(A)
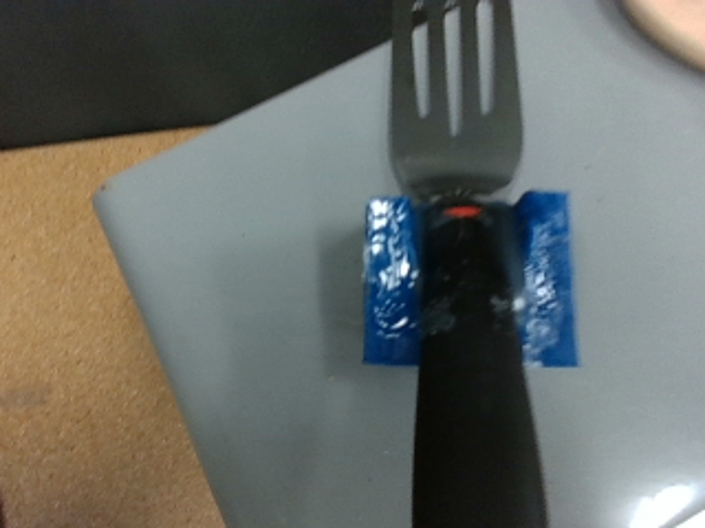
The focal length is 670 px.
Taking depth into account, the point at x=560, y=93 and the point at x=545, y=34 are 25 millimetres apart.
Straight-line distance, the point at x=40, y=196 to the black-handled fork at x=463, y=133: 406 millimetres.
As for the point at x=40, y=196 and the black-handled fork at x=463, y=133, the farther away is the point at x=40, y=196.
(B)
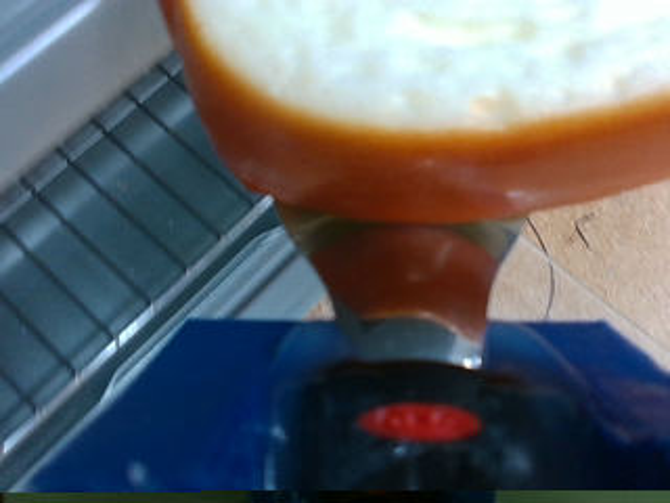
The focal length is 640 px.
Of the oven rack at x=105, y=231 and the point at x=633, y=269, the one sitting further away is the point at x=633, y=269.
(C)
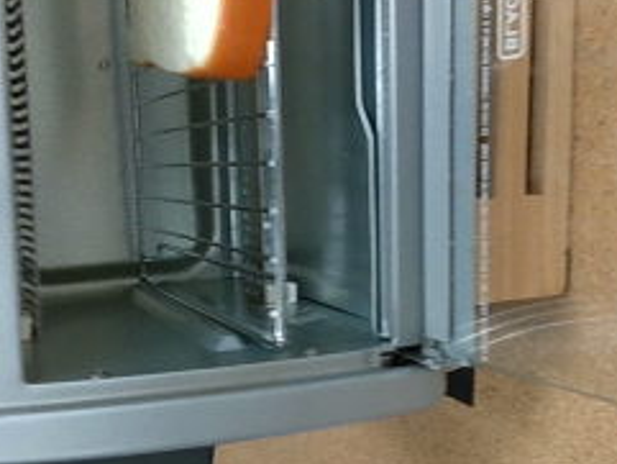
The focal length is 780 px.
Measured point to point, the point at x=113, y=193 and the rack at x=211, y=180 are 62 millimetres apart.
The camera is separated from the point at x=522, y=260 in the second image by 383 millimetres.
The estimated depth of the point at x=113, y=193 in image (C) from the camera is 488 millimetres.
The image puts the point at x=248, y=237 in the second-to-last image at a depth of 272 millimetres.
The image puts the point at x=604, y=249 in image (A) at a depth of 203 millimetres.
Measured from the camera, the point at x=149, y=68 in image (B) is 162 millimetres away.
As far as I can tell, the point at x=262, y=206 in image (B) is 250 millimetres from the camera.
